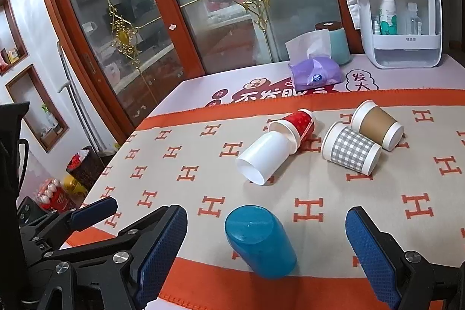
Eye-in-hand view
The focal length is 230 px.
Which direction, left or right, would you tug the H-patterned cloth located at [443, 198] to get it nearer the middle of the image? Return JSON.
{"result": "left"}
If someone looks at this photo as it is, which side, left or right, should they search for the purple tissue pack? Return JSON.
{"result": "right"}
